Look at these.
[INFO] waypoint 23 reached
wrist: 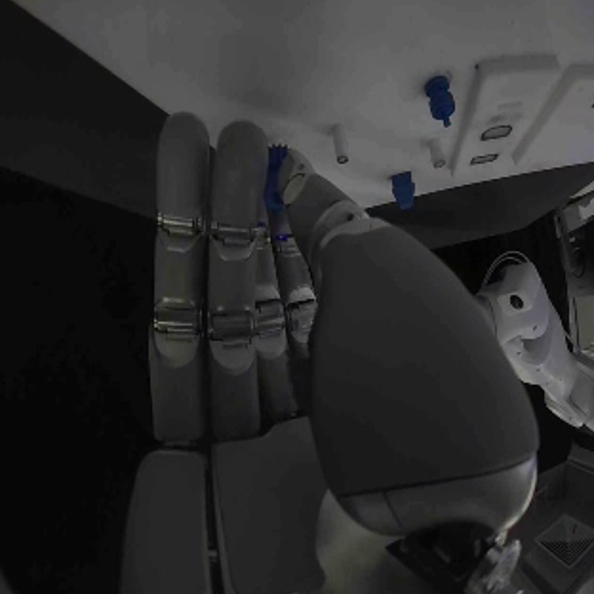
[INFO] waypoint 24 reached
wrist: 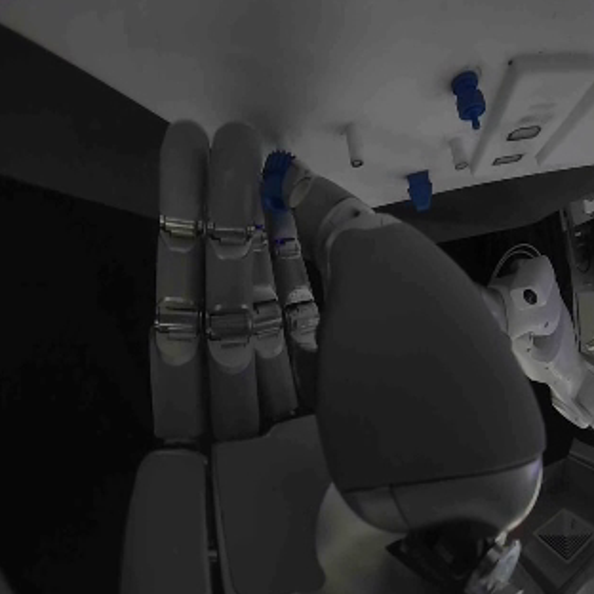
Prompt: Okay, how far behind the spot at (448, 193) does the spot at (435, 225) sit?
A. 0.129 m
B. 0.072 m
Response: A

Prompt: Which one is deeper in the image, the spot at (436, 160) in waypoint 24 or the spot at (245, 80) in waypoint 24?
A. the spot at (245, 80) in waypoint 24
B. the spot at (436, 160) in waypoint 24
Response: B

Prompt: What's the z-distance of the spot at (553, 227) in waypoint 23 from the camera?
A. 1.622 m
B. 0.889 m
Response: B

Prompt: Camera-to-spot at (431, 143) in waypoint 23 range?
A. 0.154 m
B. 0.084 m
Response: A

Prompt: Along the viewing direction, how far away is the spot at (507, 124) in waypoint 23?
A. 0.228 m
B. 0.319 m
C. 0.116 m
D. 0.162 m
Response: C

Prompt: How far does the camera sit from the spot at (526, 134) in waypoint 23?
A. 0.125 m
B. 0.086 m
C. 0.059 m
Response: A

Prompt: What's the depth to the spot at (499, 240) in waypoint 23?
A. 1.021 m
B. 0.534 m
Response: A

